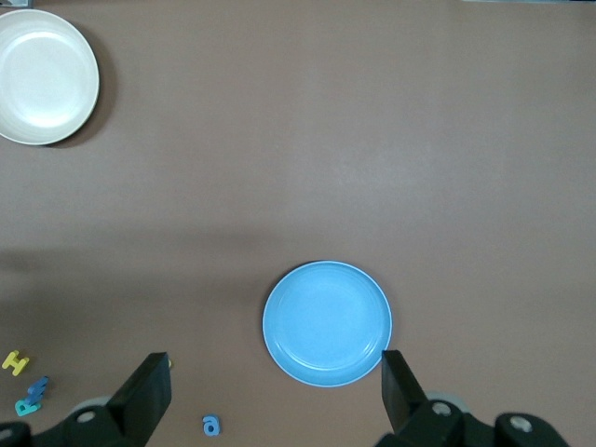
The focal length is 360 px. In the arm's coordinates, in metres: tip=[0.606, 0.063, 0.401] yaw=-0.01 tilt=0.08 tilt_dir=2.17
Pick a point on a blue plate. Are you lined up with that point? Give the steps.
Blue plate: at (328, 312)
Where the gripper would land: (302, 248)
Error right in the picture ≈ 0.040 m
Error up in the picture ≈ -0.102 m
Picture right, in the arm's axes = (cos(yaw), sin(yaw)) = (cos(-0.01), sin(-0.01)) = (1.000, -0.010)
Picture up, in the arm's axes = (-sin(yaw), cos(yaw)) = (0.010, 1.000)
Move = error right * picture right + error up * picture up = 0.040 * (1.000, -0.010) + (-0.102) * (0.010, 1.000) = (0.039, -0.102) m
Target = tip + move = (0.606, 0.063) + (0.039, -0.102) = (0.645, -0.039) m
Distance to move = sqrt(0.039^2 + (-0.102)^2) = 0.109 m
Lined up (within 0.02 m)? 0.109 >= 0.02, so no
